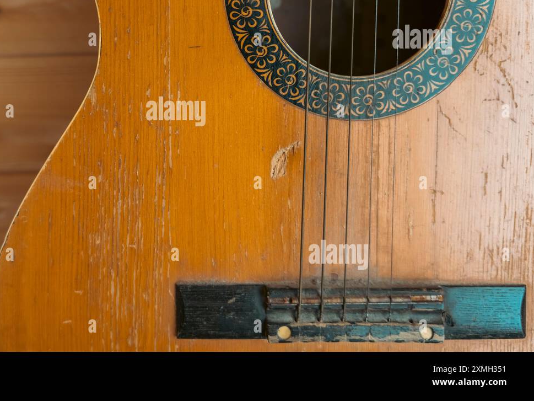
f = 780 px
How far is the guitar bridge from where the picture was taken? A rough figure will do. 0.36 metres
How far is the spot at (x=39, y=265) from where the picture was taken? A rough figure will do. 0.37 metres
How far is the spot at (x=82, y=276) from where the picture was taken? A rough figure will do. 0.37 metres
How far is the spot at (x=220, y=296) from where the picture was taken? A rough figure will do. 0.37 metres
How far is the spot at (x=444, y=129) from where the picture was taken? A rough figure will do. 0.37 metres
What's the straight distance from the guitar bridge at (x=350, y=313) over to the spot at (x=220, y=296)? A rough figure will do. 0.06 metres
how far apart the spot at (x=444, y=129) and the spot at (x=82, y=276)
A rough figure will do. 0.18 metres
